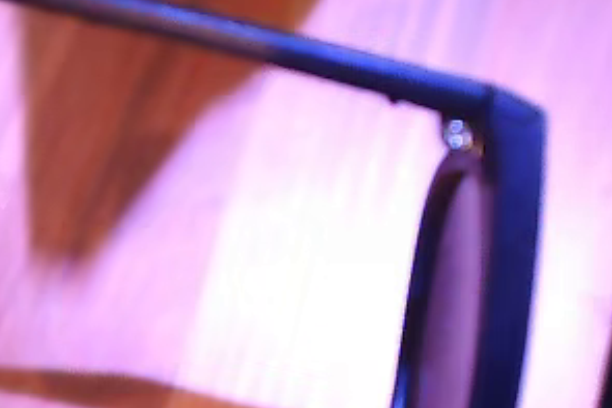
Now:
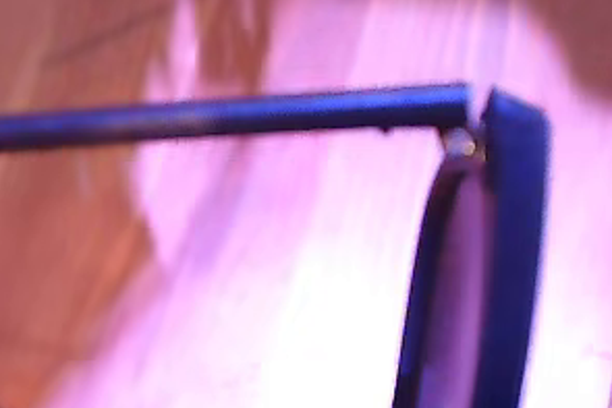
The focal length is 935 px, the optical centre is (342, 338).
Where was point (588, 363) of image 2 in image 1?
[603, 207]
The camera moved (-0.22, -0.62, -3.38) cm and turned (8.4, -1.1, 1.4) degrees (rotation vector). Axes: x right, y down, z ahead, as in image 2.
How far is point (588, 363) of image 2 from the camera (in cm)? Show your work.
Match in image 1: (603, 207)
Lens distortion: small
With the camera's turn undone = (603, 207) rotated by (-8.4, 1.1, -1.4) degrees = (618, 338)
Disparity in x = 618 - 588 = 30 px
Pixels from centre = 618 - 342 = 276 px
Depth = (focal length * move right - pixels from centre * move ahead) / disparity = (935 * (-0.22) - 276 * (-3.38)) / 30 = (-205.7 - (-932.88)) / 30 = 727.18 / 30 = 24.2 cm
